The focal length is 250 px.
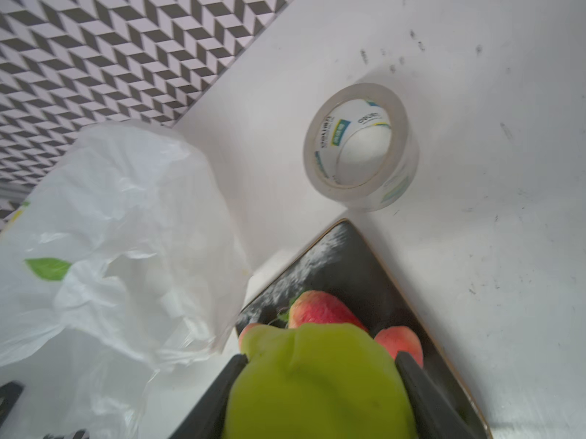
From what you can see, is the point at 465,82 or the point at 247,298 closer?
the point at 465,82

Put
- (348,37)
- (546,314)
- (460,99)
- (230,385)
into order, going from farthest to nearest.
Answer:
(348,37)
(460,99)
(546,314)
(230,385)

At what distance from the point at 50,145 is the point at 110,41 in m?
0.29

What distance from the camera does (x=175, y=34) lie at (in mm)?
407

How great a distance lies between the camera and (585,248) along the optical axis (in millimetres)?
149

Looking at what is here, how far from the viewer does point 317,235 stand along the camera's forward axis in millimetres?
271

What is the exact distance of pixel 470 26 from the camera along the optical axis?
0.21 metres

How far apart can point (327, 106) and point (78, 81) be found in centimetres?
46.5

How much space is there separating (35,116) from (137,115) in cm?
16.5

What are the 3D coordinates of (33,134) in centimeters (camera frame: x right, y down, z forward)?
(-50.6, -15.6, 52.0)

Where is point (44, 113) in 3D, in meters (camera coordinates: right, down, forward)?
(-0.455, -0.182, 0.487)

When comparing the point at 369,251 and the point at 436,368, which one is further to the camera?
the point at 369,251

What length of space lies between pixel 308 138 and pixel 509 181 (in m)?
0.17

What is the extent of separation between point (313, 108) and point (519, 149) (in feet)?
0.68

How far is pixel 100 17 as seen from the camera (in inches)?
14.77

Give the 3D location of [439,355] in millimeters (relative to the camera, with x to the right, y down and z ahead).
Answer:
(111, 96, 176)

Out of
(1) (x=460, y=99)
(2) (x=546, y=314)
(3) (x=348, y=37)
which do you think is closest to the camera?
(2) (x=546, y=314)

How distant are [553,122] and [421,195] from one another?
10.0 cm

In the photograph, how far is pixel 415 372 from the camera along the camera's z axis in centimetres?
7.3

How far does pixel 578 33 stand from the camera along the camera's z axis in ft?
0.56

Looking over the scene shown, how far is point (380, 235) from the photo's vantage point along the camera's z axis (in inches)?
9.14

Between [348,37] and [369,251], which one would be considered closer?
[369,251]

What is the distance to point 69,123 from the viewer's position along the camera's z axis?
1.678 feet
